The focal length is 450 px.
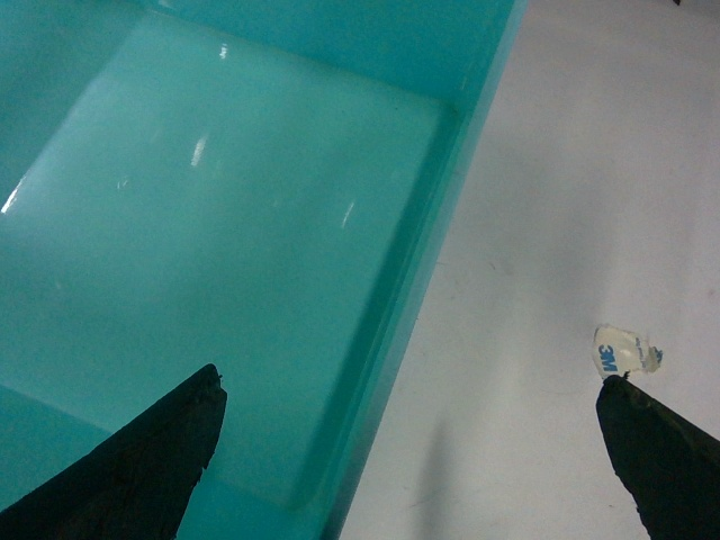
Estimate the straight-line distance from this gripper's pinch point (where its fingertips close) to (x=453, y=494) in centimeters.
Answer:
10.9

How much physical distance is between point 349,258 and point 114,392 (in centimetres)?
12.3

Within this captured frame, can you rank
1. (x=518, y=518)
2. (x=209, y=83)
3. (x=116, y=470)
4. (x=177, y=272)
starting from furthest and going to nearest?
(x=209, y=83) > (x=177, y=272) > (x=518, y=518) > (x=116, y=470)

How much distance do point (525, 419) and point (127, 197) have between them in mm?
223

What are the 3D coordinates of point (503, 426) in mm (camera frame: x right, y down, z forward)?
(59, 64, 195)

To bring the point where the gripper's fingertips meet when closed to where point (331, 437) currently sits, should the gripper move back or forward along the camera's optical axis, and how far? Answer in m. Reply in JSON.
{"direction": "forward", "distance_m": 0.094}

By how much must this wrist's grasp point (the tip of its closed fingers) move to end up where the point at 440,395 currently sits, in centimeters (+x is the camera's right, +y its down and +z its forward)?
(2.3, 2.8, 9.7)

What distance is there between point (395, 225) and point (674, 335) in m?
0.144

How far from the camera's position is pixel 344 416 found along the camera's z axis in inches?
7.81

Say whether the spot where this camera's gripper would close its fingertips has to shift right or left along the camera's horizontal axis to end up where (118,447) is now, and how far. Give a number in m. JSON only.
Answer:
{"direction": "left", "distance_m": 0.049}

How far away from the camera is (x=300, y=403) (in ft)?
0.656

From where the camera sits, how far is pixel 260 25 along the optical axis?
0.258 m

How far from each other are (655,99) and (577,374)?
0.176 m

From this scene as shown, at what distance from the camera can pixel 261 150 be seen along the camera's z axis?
0.244 meters

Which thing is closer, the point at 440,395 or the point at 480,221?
the point at 440,395

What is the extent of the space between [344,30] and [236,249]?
0.133 meters

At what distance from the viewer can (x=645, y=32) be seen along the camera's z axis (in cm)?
28.0

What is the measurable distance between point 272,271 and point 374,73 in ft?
0.435

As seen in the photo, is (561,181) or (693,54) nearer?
(561,181)

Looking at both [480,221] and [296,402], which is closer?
[296,402]

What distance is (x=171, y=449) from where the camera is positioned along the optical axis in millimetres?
77

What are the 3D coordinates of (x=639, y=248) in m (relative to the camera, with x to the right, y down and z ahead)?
(0.138, -0.016, 0.228)

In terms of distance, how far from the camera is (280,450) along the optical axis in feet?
0.631

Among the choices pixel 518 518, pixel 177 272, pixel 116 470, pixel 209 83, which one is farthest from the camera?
pixel 209 83

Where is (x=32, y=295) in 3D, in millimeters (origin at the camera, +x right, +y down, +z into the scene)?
(-160, 7, 212)

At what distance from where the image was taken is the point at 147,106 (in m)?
0.251

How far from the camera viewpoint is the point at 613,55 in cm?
27.2
